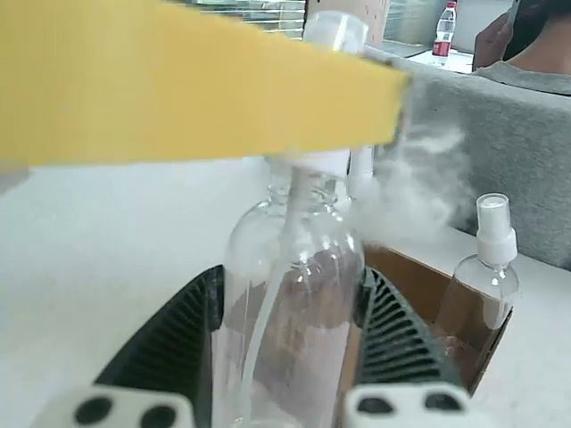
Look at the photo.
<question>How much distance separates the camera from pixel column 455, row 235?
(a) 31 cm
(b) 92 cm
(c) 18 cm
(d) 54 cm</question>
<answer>(d) 54 cm</answer>
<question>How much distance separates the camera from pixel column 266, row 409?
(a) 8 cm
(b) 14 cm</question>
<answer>(b) 14 cm</answer>
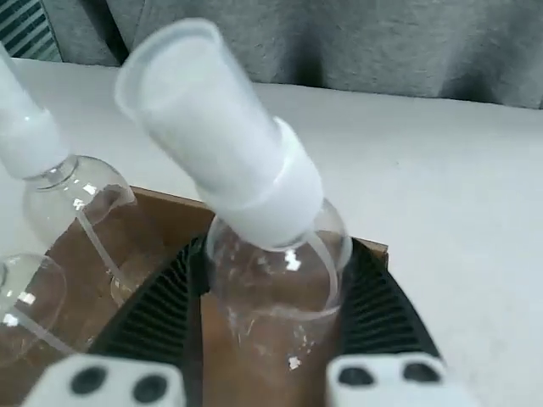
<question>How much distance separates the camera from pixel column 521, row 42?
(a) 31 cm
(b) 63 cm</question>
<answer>(a) 31 cm</answer>
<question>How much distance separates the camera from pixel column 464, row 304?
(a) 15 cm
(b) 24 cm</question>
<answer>(b) 24 cm</answer>
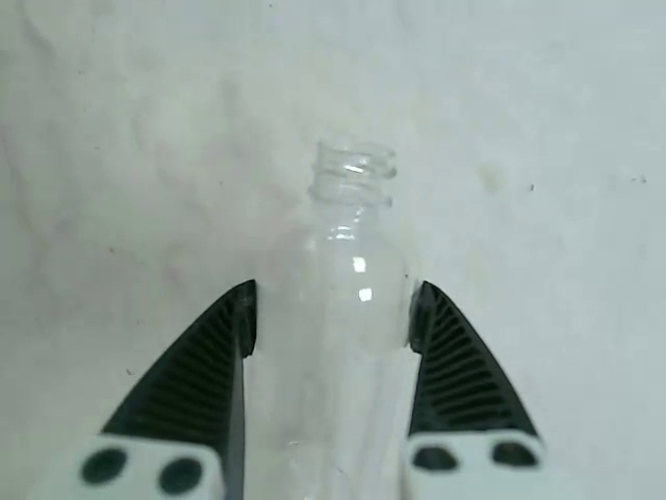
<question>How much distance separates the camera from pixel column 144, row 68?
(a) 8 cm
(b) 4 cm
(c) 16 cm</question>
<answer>(c) 16 cm</answer>
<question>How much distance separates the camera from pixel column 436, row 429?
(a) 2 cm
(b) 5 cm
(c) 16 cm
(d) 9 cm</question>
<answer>(d) 9 cm</answer>
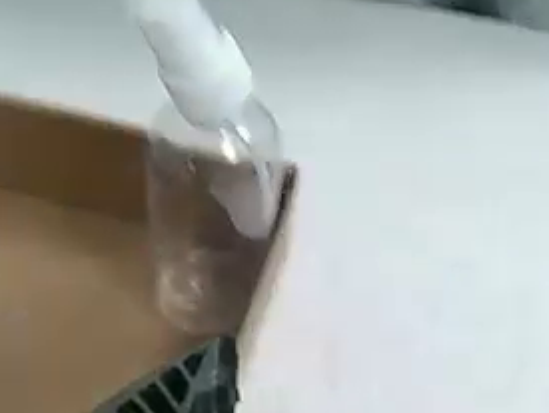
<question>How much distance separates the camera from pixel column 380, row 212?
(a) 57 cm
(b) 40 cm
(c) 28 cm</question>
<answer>(b) 40 cm</answer>
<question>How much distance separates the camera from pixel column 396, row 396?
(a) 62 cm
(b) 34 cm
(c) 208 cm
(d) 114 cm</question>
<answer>(b) 34 cm</answer>
